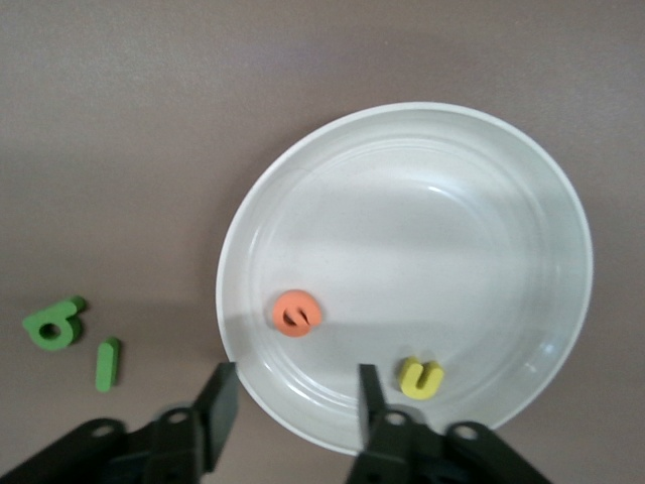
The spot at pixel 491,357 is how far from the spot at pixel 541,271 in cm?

6.0

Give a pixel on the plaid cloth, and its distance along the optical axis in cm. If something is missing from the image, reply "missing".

missing

